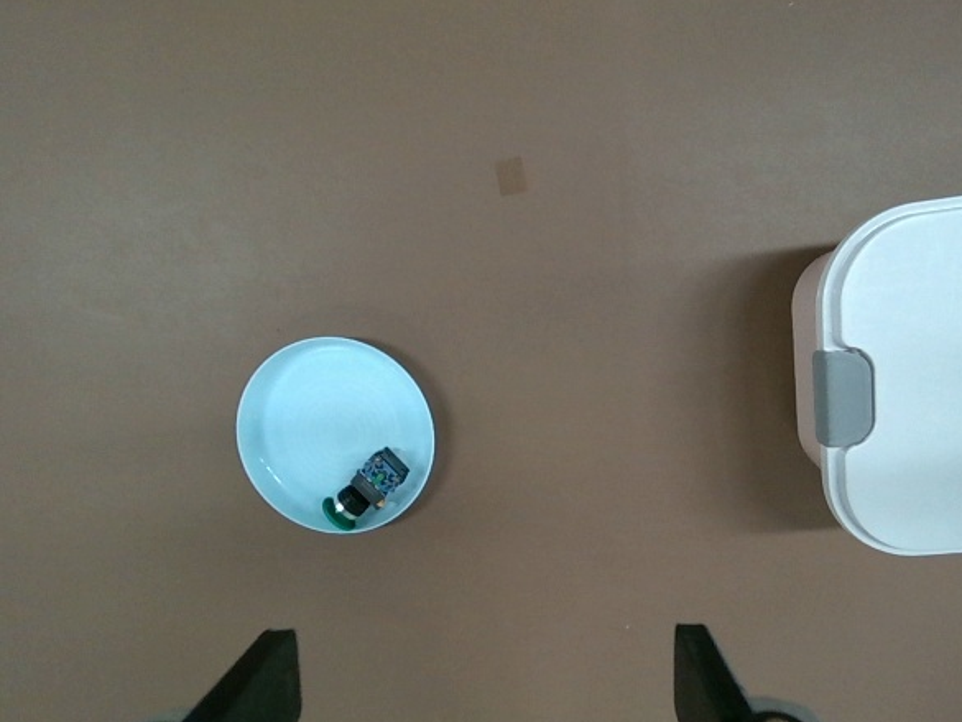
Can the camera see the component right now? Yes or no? Yes.
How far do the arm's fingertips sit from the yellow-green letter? Not in frame.
